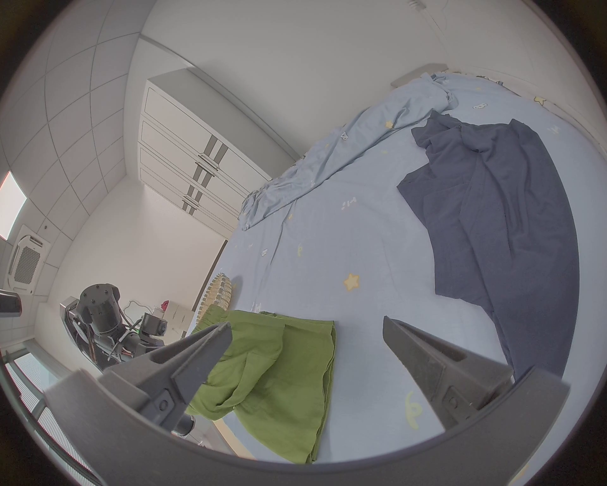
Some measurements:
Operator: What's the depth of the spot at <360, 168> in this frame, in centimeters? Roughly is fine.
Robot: The spot at <360, 168> sits about 51 cm away.
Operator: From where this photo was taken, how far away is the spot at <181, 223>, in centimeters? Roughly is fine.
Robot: Somewhere near 302 cm.
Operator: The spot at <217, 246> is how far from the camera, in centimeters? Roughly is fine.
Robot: That's 356 cm.
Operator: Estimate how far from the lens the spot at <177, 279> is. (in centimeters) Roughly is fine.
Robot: It's 284 cm away.
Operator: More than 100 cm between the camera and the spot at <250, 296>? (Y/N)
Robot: N.
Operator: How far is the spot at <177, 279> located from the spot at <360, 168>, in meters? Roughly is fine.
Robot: That's roughly 3.77 m.
